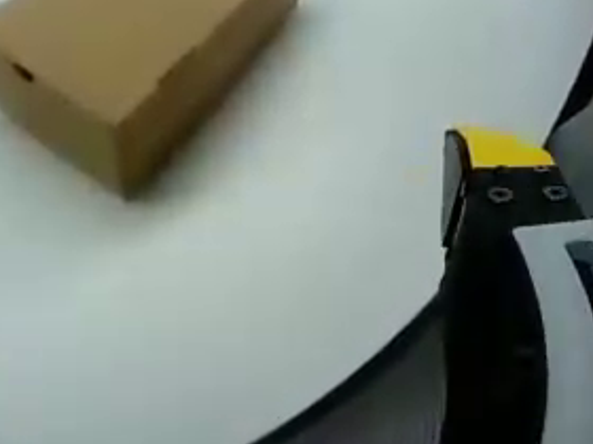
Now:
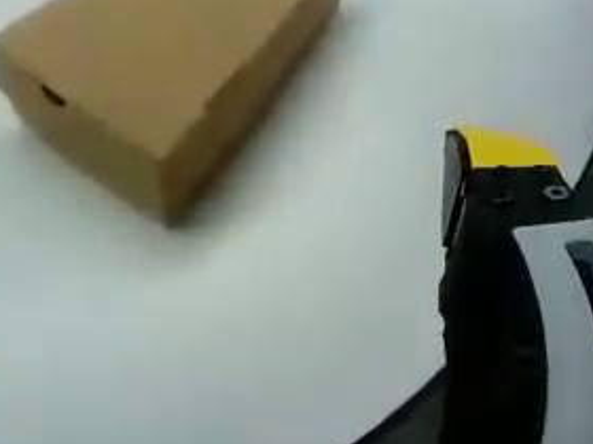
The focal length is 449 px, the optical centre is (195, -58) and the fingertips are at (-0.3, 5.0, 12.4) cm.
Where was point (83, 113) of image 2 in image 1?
[49, 87]
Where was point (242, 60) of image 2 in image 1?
[194, 43]
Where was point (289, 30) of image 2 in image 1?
[242, 20]
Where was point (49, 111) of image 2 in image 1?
[19, 87]
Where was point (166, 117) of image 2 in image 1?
[123, 93]
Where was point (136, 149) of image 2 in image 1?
[93, 116]
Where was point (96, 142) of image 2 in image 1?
[60, 117]
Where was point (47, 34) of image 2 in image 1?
[20, 20]
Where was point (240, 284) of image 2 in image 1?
[196, 256]
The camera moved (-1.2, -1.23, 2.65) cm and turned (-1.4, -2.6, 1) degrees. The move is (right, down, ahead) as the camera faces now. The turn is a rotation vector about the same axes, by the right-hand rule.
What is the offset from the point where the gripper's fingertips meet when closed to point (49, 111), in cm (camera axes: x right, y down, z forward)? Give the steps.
In image 1: (19, 87)
Lens distortion: large, but it has little effect on this depth
Without the rotation = (19, 87) rotated by (1.4, 2.6, -1) degrees = (46, 76)
Shift in y = 76 - 111 = -35 px
Pixels from centre = 76 - (-58) = 134 px
Depth = (focal length × move down - pixels from centre × move ahead) / shift = (449 × (-1.23) - 134 × 2.65) / (-35) = (-552.27 - 355.1) / (-35) = -907.37 / (-35) = 25.9 cm
Right of the camera ≈ -9.2 cm
Down from the camera ≈ 10.7 cm
Offset = (right, down, depth) - fingertips = (-9.2, 10.7, 25.9) - (-0.3, 5.0, 12.4) = (-8.9, 5.7, 13.5) cm
Is that point where the fingertips would close? no
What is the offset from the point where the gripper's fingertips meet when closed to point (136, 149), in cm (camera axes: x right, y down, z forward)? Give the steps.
In image 1: (93, 116)
Lens distortion: large, but it has little effect on this depth
Without the rotation = (93, 116) rotated by (1.4, 2.6, -1) degrees = (118, 104)
Shift in y = 104 - 149 = -45 px
Pixels from centre = 104 - (-58) = 162 px
Depth = (focal length × move down - pixels from centre × move ahead) / shift = (449 × (-1.23) - 162 × 2.65) / (-45) = (-552.27 - 429.3) / (-45) = -981.57 / (-45) = 21.8 cm
Right of the camera ≈ -3.1 cm
Down from the camera ≈ 11.0 cm
Offset = (right, down, depth) - fingertips = (-3.1, 11.0, 21.8) - (-0.3, 5.0, 12.4) = (-2.8, 6.0, 9.4) cm
Is that point where the fingertips would close? no
